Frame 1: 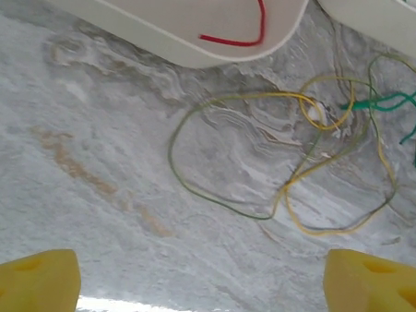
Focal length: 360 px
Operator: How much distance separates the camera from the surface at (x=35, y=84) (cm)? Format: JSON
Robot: {"answer_cm": 23.7}
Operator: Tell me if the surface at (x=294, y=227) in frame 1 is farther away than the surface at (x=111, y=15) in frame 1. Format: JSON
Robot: {"answer": true}
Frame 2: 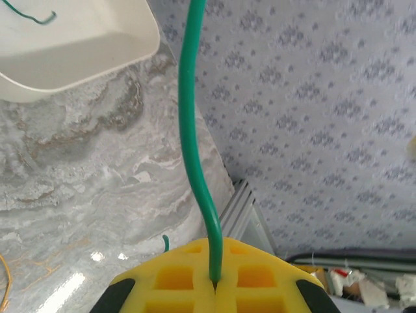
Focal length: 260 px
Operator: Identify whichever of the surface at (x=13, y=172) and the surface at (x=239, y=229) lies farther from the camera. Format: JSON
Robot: {"answer": "surface at (x=239, y=229)"}
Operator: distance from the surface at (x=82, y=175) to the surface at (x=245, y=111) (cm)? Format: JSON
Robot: {"answer_cm": 40.4}
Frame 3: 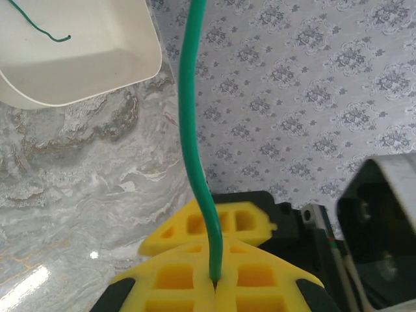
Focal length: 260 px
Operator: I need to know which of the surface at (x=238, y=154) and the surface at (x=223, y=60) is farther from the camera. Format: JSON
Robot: {"answer": "surface at (x=238, y=154)"}
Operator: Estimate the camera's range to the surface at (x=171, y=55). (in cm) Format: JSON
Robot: {"answer_cm": 64.2}
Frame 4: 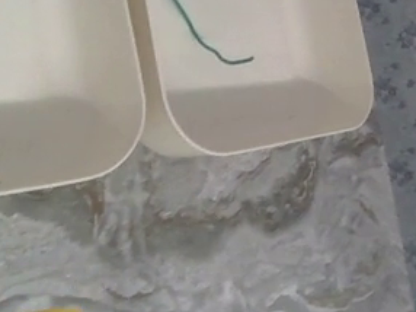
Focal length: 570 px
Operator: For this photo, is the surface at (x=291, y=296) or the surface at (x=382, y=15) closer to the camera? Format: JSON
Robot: {"answer": "surface at (x=291, y=296)"}
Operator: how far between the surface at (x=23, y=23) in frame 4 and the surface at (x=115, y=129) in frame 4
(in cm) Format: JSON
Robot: {"answer_cm": 10.3}
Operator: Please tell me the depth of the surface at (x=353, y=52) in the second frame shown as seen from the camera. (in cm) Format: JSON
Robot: {"answer_cm": 46.7}
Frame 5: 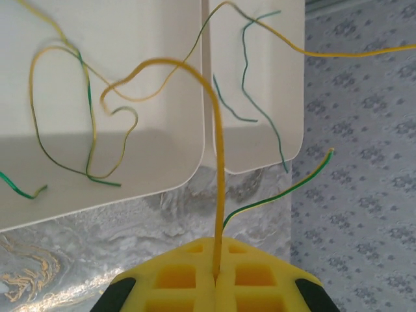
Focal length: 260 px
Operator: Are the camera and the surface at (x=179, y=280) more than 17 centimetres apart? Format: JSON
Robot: {"answer": false}
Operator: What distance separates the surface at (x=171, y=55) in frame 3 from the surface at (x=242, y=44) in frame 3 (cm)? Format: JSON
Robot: {"answer_cm": 19.1}
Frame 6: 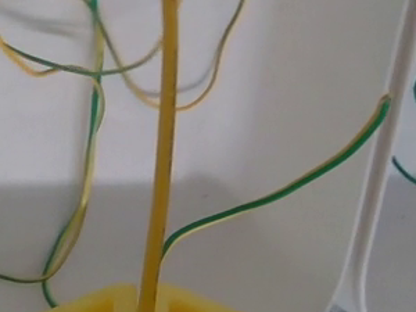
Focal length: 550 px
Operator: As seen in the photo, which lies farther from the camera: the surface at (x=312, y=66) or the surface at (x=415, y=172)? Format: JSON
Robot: {"answer": "surface at (x=415, y=172)"}
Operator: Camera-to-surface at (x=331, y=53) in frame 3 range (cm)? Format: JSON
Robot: {"answer_cm": 48.8}
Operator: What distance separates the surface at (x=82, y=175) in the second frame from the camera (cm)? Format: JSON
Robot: {"answer_cm": 35.1}
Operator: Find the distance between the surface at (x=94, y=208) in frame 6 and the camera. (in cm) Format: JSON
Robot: {"answer_cm": 24.1}
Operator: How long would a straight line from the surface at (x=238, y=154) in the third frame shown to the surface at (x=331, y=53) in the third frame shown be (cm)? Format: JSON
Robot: {"answer_cm": 31.7}
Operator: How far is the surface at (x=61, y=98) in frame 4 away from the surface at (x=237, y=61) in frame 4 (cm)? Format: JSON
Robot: {"answer_cm": 18.3}
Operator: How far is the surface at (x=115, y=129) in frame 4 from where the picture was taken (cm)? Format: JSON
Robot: {"answer_cm": 41.0}
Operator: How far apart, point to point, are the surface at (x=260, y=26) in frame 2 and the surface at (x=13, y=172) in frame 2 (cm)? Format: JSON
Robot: {"answer_cm": 48.5}
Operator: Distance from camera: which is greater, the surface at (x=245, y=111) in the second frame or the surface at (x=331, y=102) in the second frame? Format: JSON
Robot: {"answer": "surface at (x=245, y=111) in the second frame"}
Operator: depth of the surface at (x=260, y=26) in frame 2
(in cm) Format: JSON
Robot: {"answer_cm": 51.3}
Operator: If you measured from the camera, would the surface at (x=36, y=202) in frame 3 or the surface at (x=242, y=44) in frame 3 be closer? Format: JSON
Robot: {"answer": "surface at (x=36, y=202) in frame 3"}
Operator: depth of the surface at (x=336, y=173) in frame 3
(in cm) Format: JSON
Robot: {"answer_cm": 58.6}
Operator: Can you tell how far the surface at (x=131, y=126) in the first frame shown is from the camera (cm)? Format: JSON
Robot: {"answer_cm": 26.2}
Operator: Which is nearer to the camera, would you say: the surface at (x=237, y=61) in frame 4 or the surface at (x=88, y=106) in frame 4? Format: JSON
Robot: {"answer": "surface at (x=88, y=106) in frame 4"}
